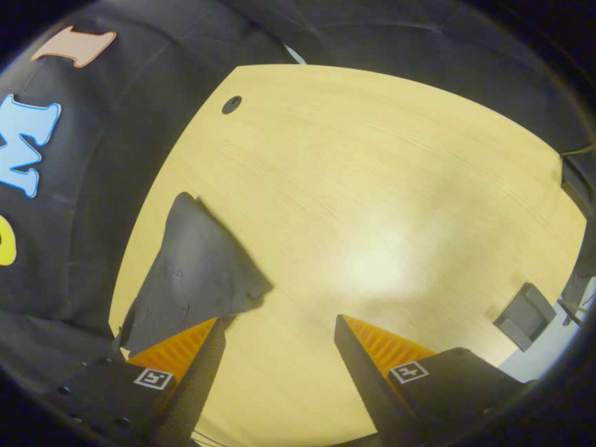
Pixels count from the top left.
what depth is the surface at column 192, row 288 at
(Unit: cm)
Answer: roughly 26.3cm
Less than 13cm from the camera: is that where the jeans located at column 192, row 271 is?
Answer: no
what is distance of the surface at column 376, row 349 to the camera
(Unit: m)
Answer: roughly 0.094m
